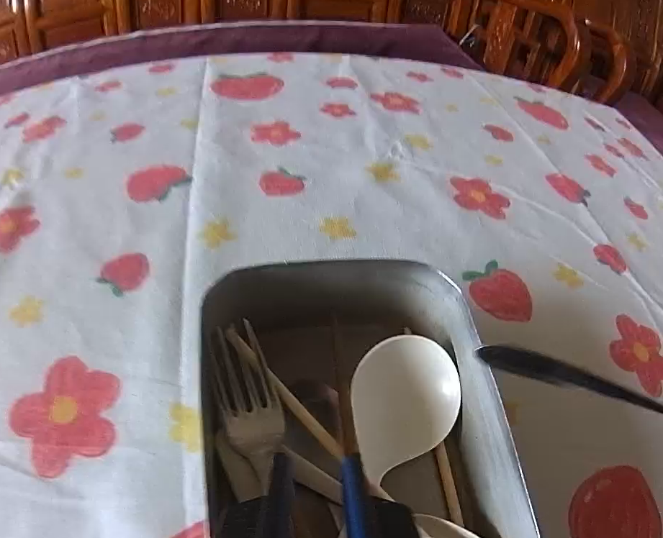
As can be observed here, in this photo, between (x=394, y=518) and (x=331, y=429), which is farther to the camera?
(x=331, y=429)

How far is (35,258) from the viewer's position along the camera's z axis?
26.6cm

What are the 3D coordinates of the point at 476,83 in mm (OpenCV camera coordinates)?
(200, -268, 561)

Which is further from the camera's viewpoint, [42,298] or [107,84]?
[107,84]

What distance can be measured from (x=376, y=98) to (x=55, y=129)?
1.140 feet

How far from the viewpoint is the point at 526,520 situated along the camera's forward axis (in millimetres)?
138

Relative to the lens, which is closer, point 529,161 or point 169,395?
point 169,395

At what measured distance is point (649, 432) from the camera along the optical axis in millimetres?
225

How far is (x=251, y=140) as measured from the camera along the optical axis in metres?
0.38

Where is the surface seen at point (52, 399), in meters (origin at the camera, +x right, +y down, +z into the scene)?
(-0.153, 0.064, 0.199)

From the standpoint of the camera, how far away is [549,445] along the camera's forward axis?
214 mm

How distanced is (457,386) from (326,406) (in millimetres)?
66

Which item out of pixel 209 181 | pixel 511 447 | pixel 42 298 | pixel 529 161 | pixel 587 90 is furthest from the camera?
pixel 587 90

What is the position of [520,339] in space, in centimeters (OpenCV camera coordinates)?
(12.1, 4.1, 26.3)

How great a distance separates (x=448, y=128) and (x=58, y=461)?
443 millimetres

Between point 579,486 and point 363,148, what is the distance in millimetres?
314

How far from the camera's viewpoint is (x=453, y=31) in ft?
3.56

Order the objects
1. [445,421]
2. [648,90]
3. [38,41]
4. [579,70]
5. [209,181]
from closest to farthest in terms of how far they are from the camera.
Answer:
[445,421] → [209,181] → [579,70] → [38,41] → [648,90]

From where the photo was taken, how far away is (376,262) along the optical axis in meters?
0.21

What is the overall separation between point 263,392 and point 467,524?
0.386 ft

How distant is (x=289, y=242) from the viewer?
11.60 inches

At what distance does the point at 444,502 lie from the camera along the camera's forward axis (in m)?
0.19

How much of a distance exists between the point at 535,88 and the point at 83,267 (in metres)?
0.66
